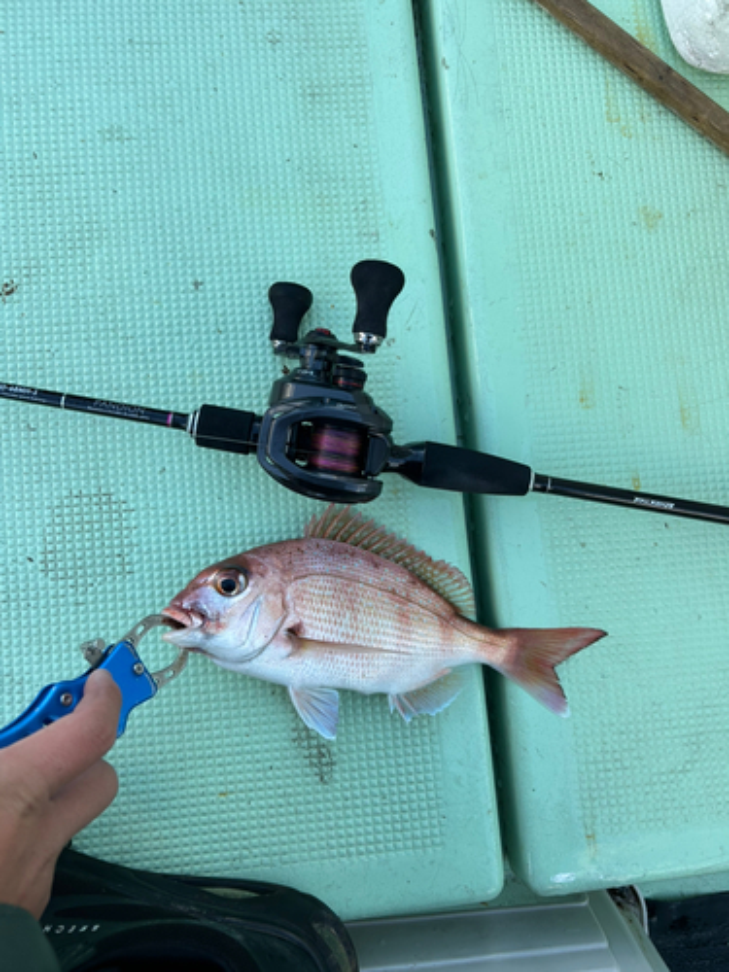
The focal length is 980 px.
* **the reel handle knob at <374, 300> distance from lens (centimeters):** 43
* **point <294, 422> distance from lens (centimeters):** 44
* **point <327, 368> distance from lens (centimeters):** 45
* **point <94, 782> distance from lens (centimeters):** 38
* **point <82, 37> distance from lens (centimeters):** 52
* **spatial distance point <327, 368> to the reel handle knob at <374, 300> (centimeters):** 4
